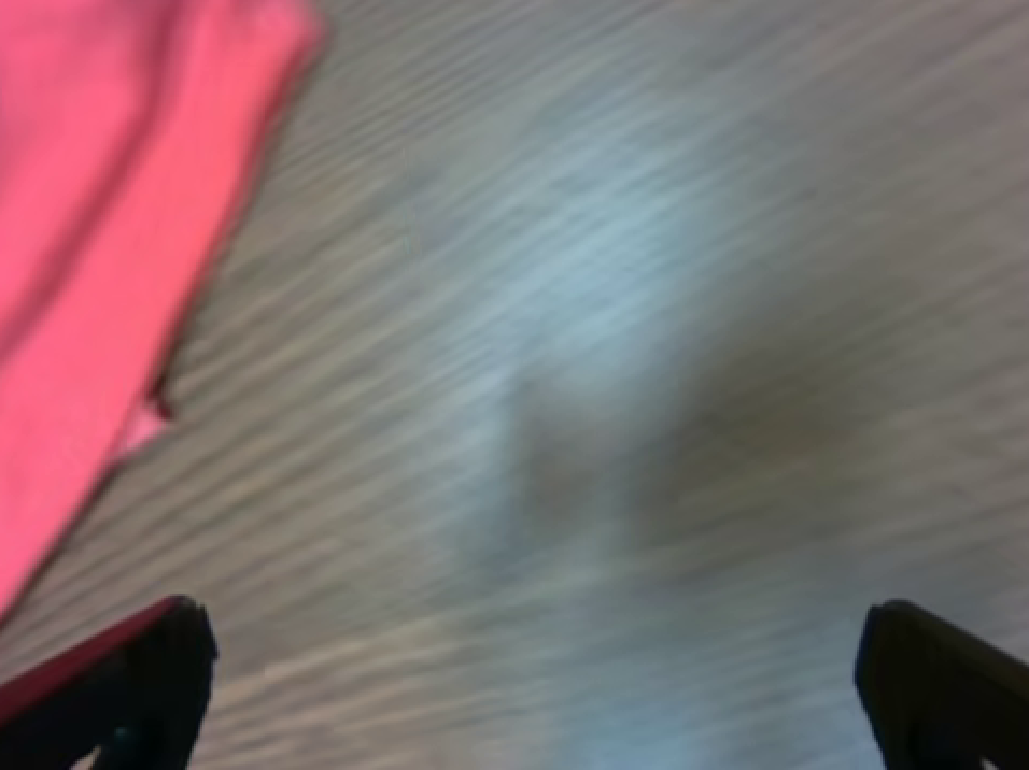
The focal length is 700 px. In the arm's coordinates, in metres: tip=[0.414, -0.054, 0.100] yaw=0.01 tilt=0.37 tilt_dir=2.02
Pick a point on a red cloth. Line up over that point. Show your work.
Red cloth: at (63, 112)
Spot straight below the gripper: (597, 466)
Error right in the picture ≈ -0.173 m
Error up in the picture ≈ 0.108 m
Picture right, in the arm's axes = (cos(yaw), sin(yaw)) = (cos(0.01), sin(0.01)) = (1.000, 0.010)
Picture up, in the arm's axes = (-sin(yaw), cos(yaw)) = (-0.010, 1.000)
Move = error right * picture right + error up * picture up = -0.173 * (1.000, 0.010) + 0.108 * (-0.010, 1.000) = (-0.174, 0.106) m
New position = tip + move = (0.414, -0.054) + (-0.174, 0.106) = (0.240, 0.052) m
Distance to move = sqrt((-0.174)^2 + 0.106^2) = 0.204 m
Already lined up (within 0.02 m)? 0.204 >= 0.02, so no
